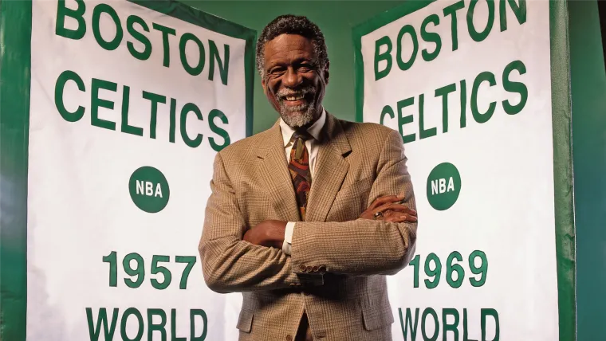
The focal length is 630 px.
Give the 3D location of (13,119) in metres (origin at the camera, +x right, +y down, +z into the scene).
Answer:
(-1.30, -0.23, 2.81)

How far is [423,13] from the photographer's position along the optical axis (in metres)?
3.57

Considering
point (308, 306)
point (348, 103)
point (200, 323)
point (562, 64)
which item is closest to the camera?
point (308, 306)

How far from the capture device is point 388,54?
380 centimetres

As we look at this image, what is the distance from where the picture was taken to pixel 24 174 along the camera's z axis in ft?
9.22

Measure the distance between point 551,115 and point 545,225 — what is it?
49cm

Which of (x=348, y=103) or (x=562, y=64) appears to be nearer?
(x=562, y=64)

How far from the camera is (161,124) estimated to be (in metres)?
3.47

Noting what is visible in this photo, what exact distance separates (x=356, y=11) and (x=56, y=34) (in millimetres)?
2073

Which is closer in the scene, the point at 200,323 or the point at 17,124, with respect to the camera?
the point at 17,124

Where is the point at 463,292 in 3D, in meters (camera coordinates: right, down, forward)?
(0.82, 0.63, 3.20)

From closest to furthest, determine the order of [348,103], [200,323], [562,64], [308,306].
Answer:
[308,306] < [562,64] < [200,323] < [348,103]

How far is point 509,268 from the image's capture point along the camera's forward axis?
294cm

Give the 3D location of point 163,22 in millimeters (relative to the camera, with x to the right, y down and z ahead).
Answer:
(-793, -844, 3564)

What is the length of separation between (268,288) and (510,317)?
152 cm

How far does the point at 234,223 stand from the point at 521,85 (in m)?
1.67

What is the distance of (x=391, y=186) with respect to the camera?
201cm

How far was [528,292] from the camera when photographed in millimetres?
2840

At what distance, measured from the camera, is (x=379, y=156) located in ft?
6.81

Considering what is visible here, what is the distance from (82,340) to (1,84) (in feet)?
4.07

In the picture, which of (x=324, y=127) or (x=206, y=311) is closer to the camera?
(x=324, y=127)

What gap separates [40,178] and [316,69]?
154cm

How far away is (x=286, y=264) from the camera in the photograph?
1.88 meters
